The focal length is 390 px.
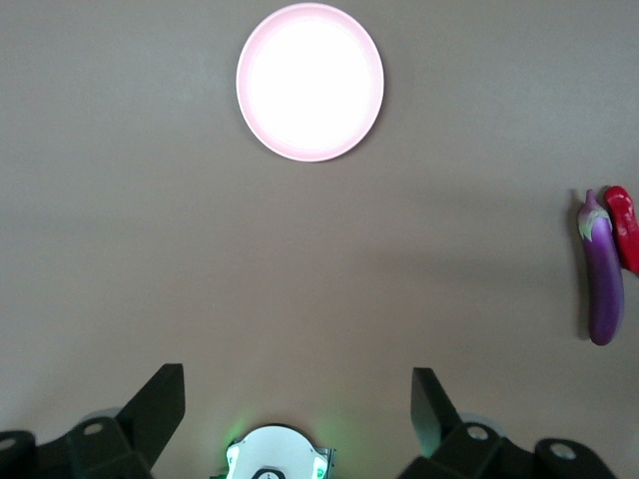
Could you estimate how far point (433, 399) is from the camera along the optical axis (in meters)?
0.12

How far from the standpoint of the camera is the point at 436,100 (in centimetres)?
53.5

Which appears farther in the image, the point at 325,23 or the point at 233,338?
the point at 233,338

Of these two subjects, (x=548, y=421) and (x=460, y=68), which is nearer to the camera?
(x=460, y=68)

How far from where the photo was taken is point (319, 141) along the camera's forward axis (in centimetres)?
55.0

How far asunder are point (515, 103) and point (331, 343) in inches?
18.05

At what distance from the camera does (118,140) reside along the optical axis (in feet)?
1.89

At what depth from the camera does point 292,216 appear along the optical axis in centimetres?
59.4

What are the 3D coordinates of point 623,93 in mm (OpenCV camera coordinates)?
(408, -204, 521)

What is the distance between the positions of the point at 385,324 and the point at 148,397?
54.6 centimetres

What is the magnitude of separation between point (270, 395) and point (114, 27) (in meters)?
0.62

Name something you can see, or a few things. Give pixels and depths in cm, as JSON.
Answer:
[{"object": "eggplant", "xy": [603, 270], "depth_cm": 56.0}, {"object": "pink plate", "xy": [311, 82], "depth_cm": 53.0}]

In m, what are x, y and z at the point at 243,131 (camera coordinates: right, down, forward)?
(-0.116, -0.164, 0.561)

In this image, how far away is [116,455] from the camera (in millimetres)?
89

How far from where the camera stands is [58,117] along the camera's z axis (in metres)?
0.57

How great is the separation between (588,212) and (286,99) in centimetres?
45.8

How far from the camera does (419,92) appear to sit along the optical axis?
53.3cm

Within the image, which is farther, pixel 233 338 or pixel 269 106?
pixel 233 338
